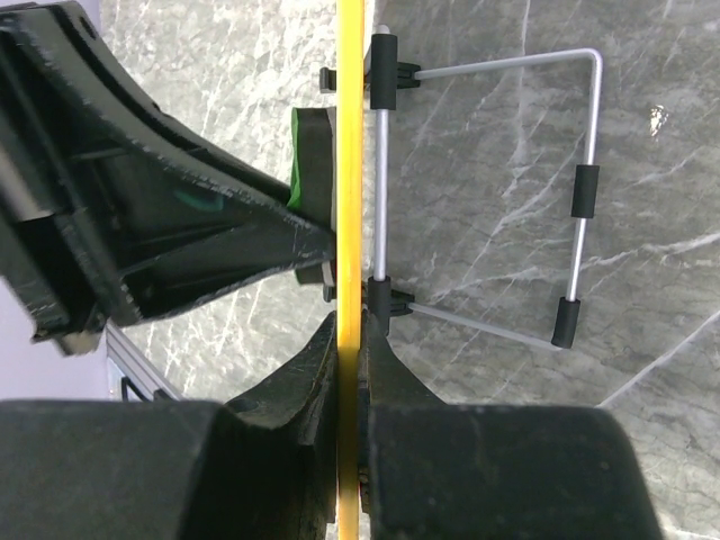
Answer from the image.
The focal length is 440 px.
Please compute the straight-line distance between the surface at [663, 32] and the surface at [129, 233]. Use centimeters.
23.5 centimetres
How far back from the lens is the surface at [129, 233]? Use centimeters.
15.1 centimetres
Tell me how far into the scene the surface at [663, 32] sits, measured from the camera. Use centimeters.
19.3 centimetres
What's the depth to the surface at [24, 353]? Use centimeters.
68.3 centimetres
Does the gap between the lens and the surface at [126, 145] exceed 28 centimetres?
No
which is nearer, the surface at [455, 338] or the surface at [345, 83]
The surface at [345, 83]
The surface at [426, 113] is how far from the camera? Use centimeters.
27.8 centimetres
How distant is the surface at [345, 83] from the surface at [126, 145]? Use centimeters.
7.5 centimetres
